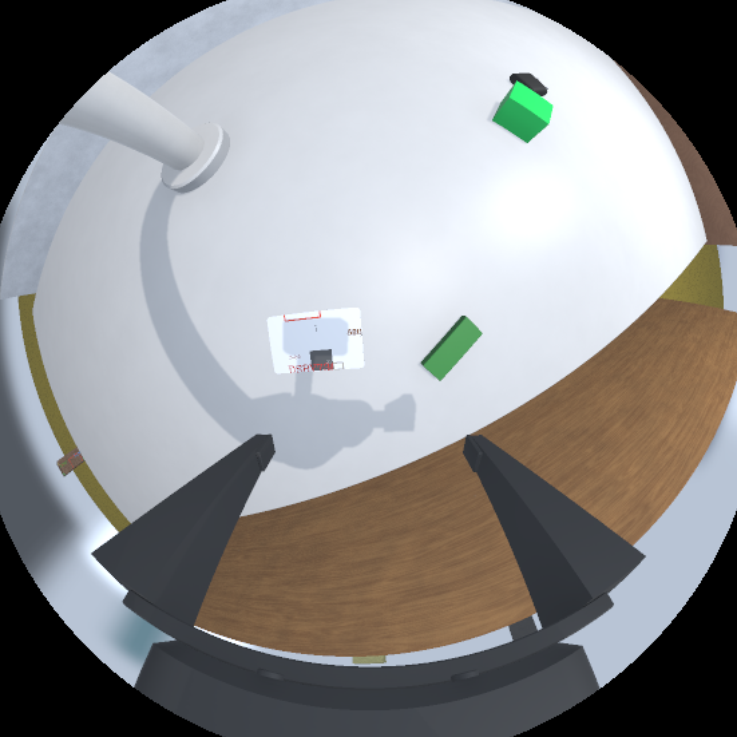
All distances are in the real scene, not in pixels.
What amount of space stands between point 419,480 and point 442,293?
0.435 metres

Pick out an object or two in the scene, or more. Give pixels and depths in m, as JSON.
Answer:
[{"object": "block", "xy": [451, 348], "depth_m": 0.203}, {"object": "card", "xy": [316, 340], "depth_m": 0.214}]

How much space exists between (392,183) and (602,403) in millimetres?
567

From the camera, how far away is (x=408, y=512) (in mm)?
426

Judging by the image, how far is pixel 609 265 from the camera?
18.1 cm

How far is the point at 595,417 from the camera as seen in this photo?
34.1 centimetres

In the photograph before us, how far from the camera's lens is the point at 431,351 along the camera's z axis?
8.42 inches

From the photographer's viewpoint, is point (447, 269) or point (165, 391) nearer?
point (447, 269)

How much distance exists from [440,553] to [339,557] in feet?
0.674

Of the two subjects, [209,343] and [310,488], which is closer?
[209,343]

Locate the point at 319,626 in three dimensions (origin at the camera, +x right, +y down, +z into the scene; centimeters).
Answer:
(-8.1, 42.6, 23.8)

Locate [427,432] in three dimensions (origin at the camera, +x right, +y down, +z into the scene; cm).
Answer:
(6.0, 6.5, 23.8)

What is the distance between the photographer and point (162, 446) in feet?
0.843

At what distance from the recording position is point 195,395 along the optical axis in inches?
9.15

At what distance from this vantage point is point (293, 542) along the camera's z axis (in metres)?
0.469

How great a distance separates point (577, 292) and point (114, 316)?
587 millimetres

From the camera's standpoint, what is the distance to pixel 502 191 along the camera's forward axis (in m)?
0.171

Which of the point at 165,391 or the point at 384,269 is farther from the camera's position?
the point at 165,391
